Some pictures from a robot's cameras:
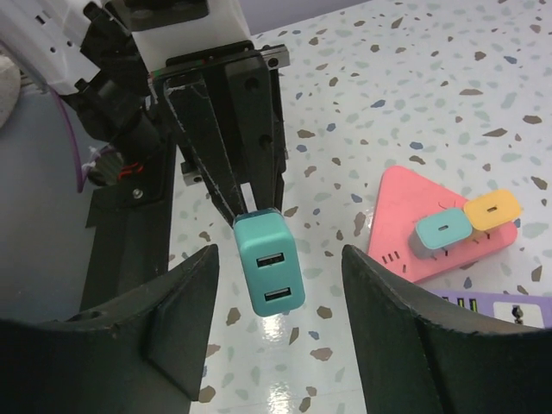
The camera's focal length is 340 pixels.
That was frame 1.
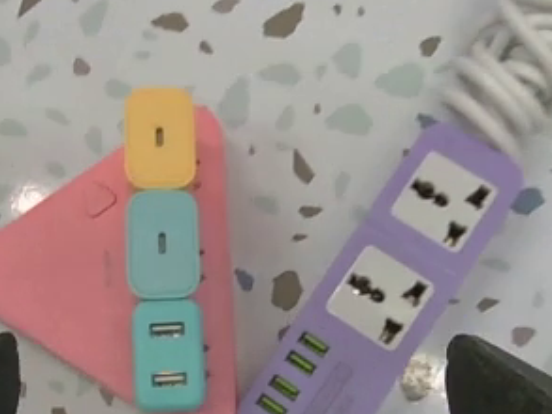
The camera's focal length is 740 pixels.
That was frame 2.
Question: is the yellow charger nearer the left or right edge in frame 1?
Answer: Right

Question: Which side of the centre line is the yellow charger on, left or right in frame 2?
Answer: Left

